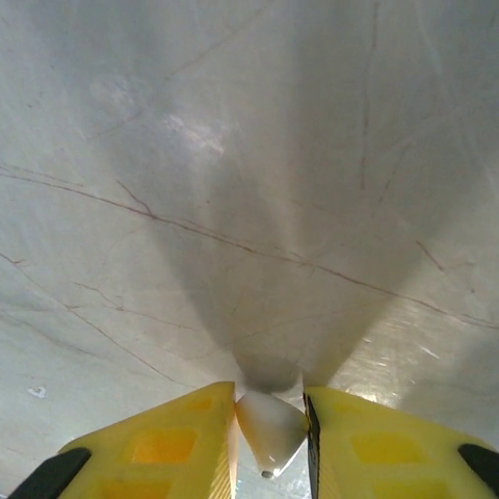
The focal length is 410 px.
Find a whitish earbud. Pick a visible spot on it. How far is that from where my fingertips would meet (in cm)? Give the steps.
Where the fingertips would meet: pixel (272, 405), depth ≈ 9.3 cm
Whitish earbud: pixel (274, 426), depth ≈ 8.5 cm
Ahead = object depth - fingertip depth = 8.5 - 9.3 = -0.8 cm
Right of the fingertips ≈ 0.0 cm
Down from the fingertips ≈ 0.2 cm
Total distance = sqrt(ahead^2 + right^2 + down^2) = sqrt((-0.8)^2 + 0.0^2 + 0.2^2) = 0.8 cm
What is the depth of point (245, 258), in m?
0.069
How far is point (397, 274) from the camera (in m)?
0.064
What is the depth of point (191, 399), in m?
0.081
